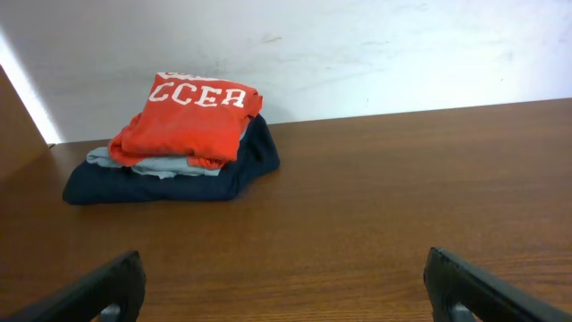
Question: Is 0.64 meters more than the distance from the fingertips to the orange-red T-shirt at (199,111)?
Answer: yes

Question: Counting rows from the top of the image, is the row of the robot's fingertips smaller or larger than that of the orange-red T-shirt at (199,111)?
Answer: larger

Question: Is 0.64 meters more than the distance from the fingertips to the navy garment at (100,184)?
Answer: yes

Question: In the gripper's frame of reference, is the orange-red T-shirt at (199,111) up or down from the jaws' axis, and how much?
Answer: down: 0.048 meters

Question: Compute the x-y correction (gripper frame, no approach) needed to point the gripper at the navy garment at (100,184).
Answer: left: 0.265 meters, down: 0.138 meters

